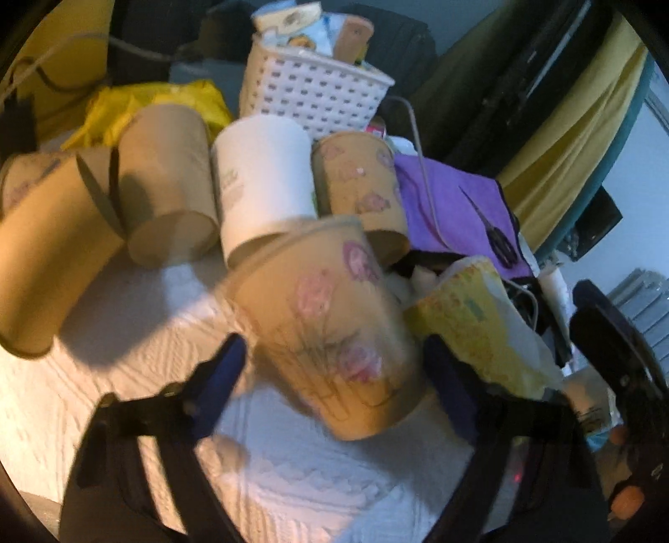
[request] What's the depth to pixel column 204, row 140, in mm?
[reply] 126 millimeters
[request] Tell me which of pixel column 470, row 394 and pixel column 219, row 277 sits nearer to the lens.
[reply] pixel column 470, row 394
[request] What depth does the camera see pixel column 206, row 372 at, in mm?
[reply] 74 millimeters
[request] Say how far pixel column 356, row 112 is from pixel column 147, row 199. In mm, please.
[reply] 149 millimeters
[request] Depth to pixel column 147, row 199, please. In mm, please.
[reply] 89 millimeters
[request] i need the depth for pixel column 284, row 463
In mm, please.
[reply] 96 millimeters
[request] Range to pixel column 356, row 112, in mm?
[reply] 162 millimeters
